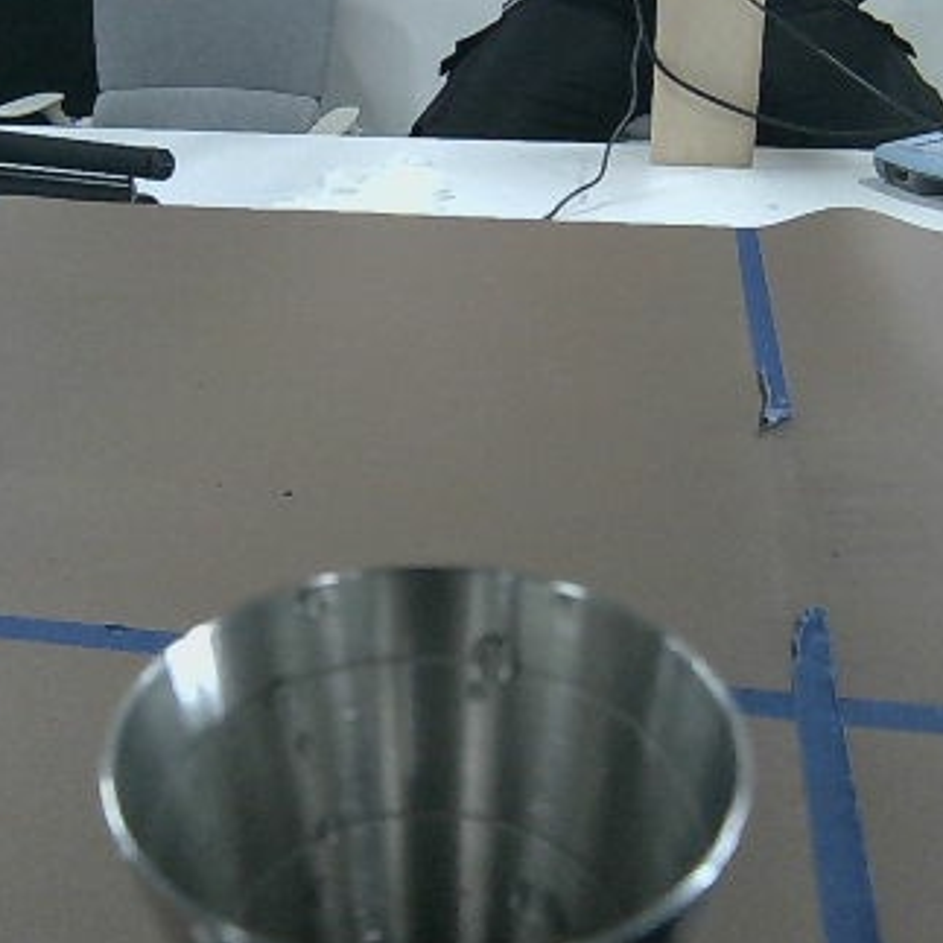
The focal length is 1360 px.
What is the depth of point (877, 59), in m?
1.456
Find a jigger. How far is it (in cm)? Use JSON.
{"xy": [424, 807], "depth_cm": 12.2}
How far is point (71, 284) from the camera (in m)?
0.598
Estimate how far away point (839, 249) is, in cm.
62.6
